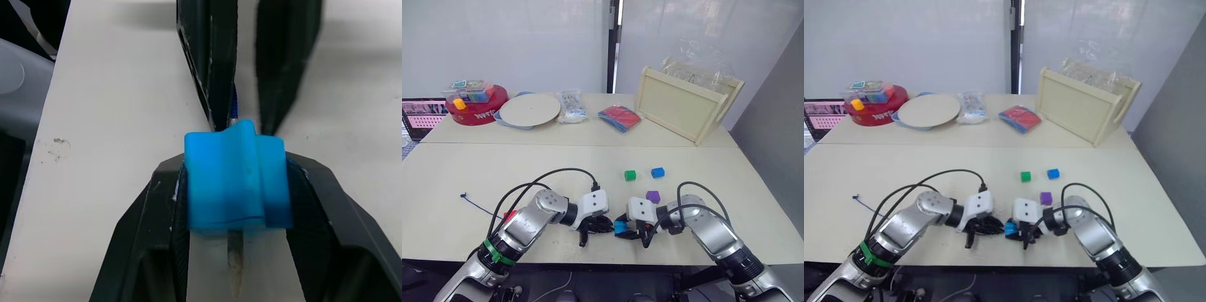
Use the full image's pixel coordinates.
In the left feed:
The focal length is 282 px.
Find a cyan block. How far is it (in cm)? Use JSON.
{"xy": [236, 181], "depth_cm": 7.5}
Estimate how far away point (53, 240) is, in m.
0.098
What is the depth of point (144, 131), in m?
0.113
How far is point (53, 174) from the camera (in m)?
0.108
